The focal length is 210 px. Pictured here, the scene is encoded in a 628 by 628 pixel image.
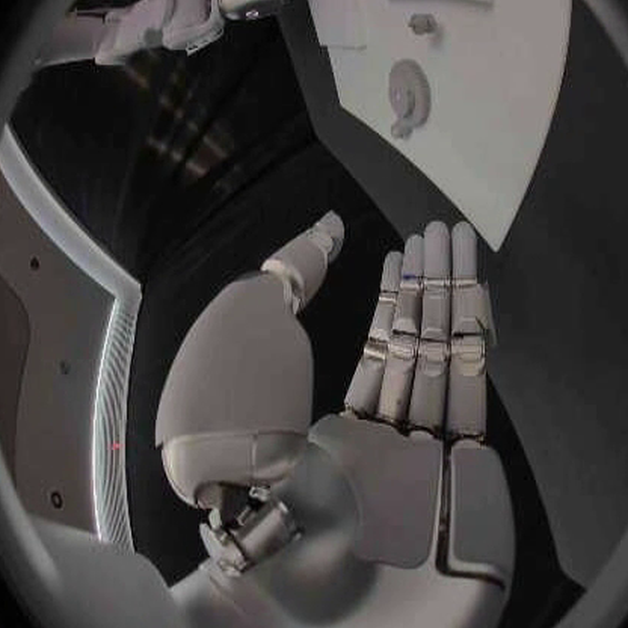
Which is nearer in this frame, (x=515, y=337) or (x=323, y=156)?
(x=515, y=337)

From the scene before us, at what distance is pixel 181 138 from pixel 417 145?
156.0 centimetres

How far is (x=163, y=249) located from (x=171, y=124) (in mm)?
850

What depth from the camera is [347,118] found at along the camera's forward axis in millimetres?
303

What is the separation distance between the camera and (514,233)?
11.5 cm

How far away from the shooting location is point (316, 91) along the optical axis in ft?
1.178

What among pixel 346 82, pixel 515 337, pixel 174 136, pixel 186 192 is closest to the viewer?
pixel 515 337

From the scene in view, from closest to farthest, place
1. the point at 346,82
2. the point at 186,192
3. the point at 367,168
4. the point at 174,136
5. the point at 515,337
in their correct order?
the point at 515,337
the point at 346,82
the point at 367,168
the point at 174,136
the point at 186,192

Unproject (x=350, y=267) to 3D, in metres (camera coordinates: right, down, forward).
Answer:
(0.139, -0.139, 0.765)

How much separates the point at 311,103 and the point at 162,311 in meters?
1.441

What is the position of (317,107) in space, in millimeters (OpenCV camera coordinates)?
(1, -405, 409)

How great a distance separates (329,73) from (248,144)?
123.2 cm

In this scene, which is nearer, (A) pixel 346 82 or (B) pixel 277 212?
(A) pixel 346 82

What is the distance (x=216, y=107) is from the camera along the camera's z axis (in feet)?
3.276

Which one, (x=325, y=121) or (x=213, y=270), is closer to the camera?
(x=325, y=121)

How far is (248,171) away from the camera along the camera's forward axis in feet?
4.401

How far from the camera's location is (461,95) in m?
0.096

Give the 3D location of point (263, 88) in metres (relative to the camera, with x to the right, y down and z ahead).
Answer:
(-0.357, -1.153, 0.999)

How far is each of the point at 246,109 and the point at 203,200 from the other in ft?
2.073

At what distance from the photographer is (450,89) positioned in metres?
0.102

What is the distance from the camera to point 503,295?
155mm

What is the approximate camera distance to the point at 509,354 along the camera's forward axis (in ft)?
0.573

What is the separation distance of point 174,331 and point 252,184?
95.9 centimetres
